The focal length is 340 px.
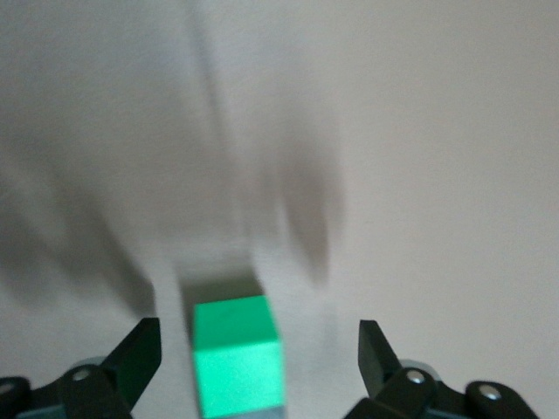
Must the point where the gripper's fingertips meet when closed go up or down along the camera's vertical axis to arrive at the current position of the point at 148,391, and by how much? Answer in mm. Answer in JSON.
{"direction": "down", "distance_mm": 28}

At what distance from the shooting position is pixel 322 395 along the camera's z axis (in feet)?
0.635

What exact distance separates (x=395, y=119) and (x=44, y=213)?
0.161 m

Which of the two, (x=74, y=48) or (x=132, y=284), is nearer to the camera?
(x=74, y=48)

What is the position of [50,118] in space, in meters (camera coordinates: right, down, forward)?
(-0.090, -0.037, 0.131)

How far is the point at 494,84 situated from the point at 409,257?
0.321ft

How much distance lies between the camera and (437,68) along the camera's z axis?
16.0 cm

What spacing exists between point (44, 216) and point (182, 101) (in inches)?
2.93

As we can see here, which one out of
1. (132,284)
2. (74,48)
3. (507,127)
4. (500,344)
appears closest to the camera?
(74,48)

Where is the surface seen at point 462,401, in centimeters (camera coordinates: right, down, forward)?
(5.4, 5.6, 10.0)

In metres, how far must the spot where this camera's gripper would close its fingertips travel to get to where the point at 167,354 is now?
0.047

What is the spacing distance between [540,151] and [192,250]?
19.2 cm

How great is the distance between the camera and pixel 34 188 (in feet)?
0.445

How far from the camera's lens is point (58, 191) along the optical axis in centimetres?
13.8

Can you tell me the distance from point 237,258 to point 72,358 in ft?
0.294

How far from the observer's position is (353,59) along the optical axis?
5.92 inches

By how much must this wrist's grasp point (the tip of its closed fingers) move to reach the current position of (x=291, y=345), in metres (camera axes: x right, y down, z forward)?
(0.015, 0.008, 0.016)

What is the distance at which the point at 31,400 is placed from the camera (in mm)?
100

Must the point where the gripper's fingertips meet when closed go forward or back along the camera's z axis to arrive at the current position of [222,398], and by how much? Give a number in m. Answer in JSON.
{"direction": "back", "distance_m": 0.028}

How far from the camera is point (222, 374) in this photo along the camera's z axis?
0.134 metres

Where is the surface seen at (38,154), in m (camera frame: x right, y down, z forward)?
(-0.097, -0.024, 0.133)

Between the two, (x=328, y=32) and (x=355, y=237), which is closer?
(x=328, y=32)

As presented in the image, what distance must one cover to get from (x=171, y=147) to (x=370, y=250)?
0.110 metres

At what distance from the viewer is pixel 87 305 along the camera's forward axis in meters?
0.152

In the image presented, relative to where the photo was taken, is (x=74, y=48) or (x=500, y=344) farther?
(x=500, y=344)

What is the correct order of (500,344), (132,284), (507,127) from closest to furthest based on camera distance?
1. (132,284)
2. (507,127)
3. (500,344)

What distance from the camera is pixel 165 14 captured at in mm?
130
